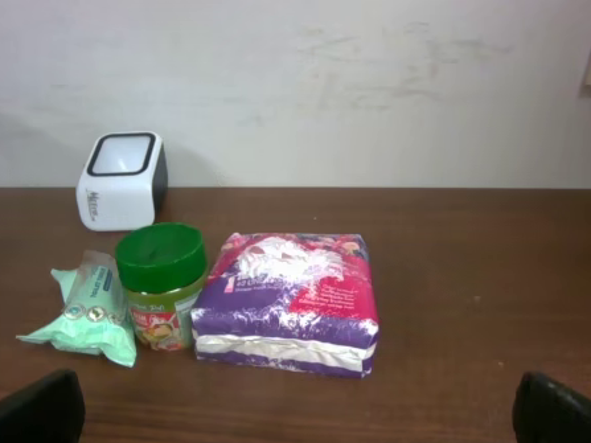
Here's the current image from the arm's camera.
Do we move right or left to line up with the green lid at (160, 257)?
Left
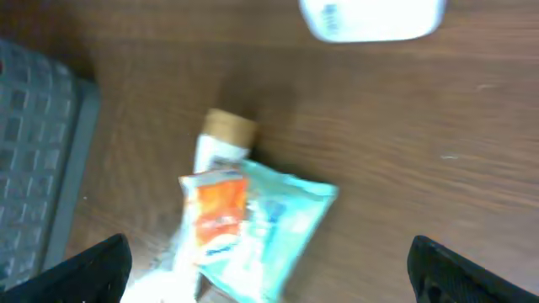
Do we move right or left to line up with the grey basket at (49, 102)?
Left
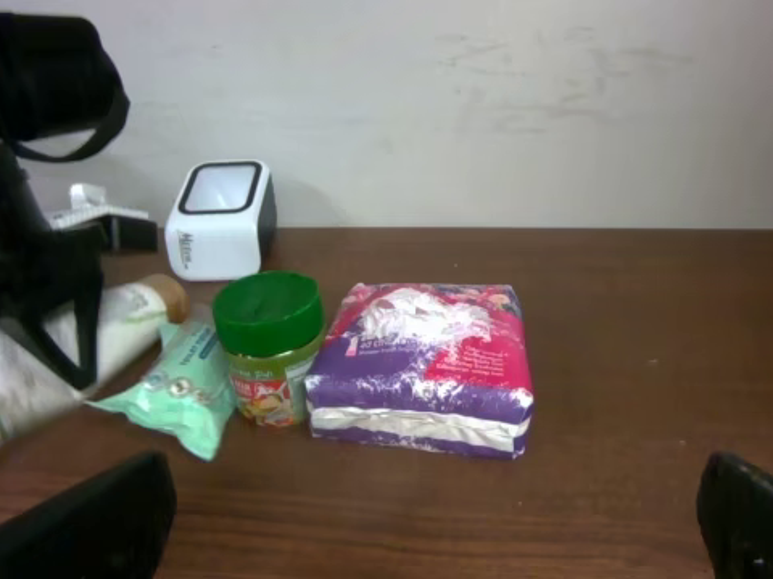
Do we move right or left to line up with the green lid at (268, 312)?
Left
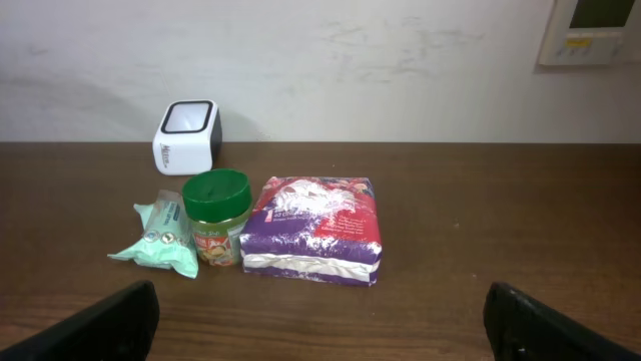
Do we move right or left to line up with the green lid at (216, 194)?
Left
